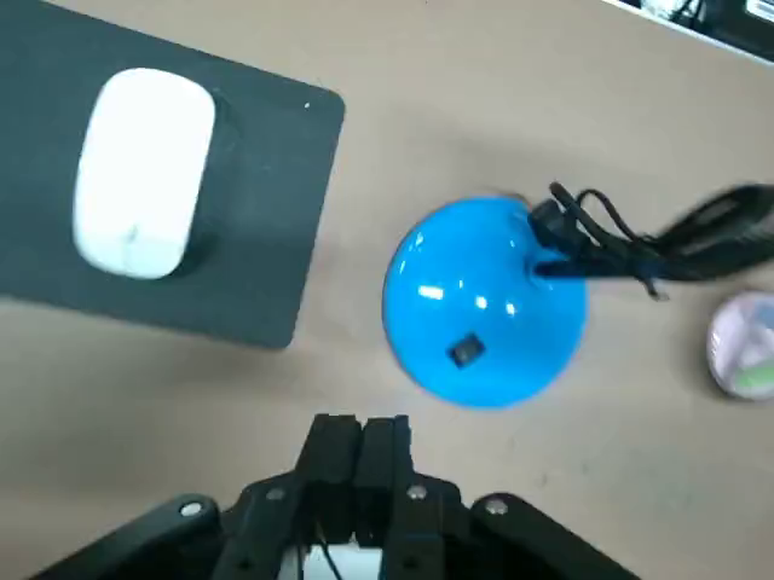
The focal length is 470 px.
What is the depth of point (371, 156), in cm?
28.4
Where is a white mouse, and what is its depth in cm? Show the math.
Position in the image: (151, 123)
Edge pixels: (117, 273), (163, 72)
Span in pixels = √((163 - 117)² + (273 - 72)²) = 206 px
Actual span ≈ 11.0 cm
Depth = focal length · actual span / span in pixels = 470 · 11.0 / 206 = 25.1 cm
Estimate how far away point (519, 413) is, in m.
0.31
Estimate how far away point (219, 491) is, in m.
0.27
